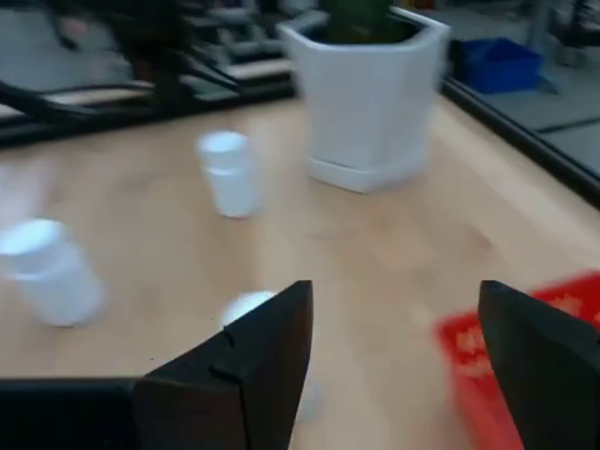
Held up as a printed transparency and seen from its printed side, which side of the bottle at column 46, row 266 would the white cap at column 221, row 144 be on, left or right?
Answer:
right
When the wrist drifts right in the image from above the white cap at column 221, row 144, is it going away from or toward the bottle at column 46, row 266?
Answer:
away from
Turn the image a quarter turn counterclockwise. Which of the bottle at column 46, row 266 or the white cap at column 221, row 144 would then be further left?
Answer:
the white cap
